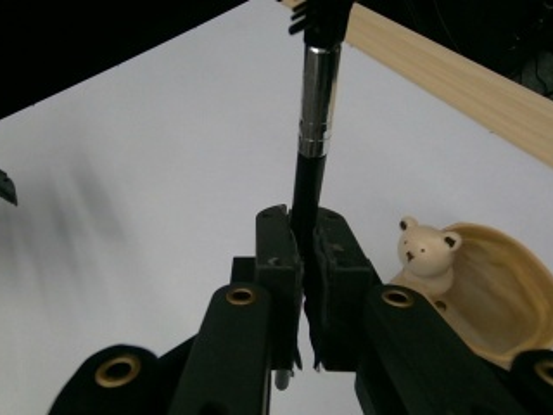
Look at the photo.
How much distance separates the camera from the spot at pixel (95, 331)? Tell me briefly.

Around 29.8 centimetres.

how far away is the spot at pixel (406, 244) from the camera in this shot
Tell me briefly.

Its depth is about 19.7 centimetres.

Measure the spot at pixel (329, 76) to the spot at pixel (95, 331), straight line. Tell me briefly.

Somewhere around 30.3 centimetres.

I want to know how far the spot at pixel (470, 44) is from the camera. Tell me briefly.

Around 122.2 centimetres.

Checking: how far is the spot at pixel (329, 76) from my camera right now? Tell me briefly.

That's 7.1 centimetres.

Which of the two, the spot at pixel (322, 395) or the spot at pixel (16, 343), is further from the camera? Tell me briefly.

I'd go with the spot at pixel (16, 343).

